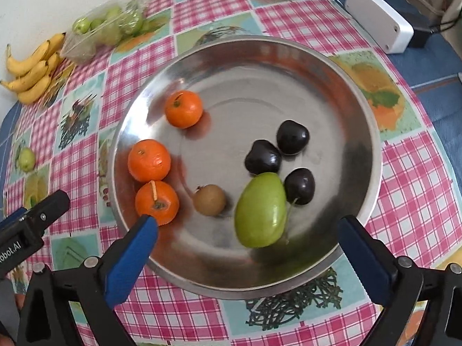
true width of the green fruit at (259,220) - 0.035 m
